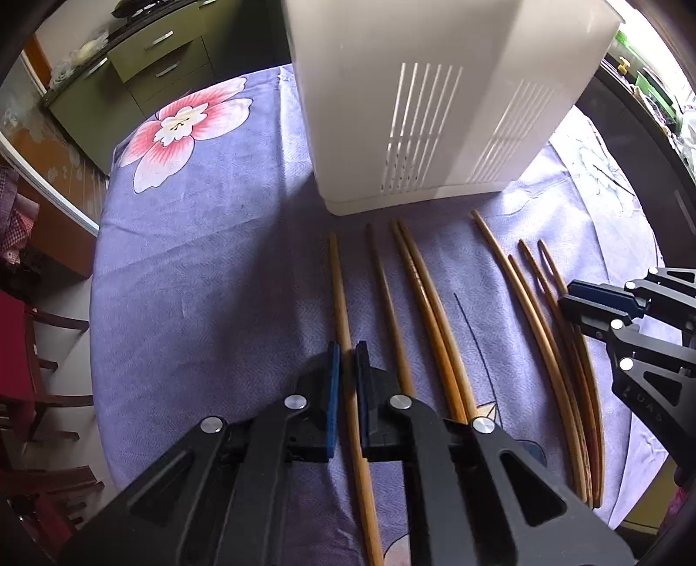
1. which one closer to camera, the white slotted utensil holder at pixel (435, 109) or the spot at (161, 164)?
the white slotted utensil holder at pixel (435, 109)
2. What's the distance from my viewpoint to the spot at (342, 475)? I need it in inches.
4.3 in
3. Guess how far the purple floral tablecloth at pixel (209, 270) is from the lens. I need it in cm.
14.3 cm
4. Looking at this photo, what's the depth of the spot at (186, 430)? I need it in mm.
115 mm
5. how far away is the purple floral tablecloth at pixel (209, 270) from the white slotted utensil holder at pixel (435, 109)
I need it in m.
0.143 m
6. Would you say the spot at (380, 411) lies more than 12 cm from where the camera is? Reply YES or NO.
NO
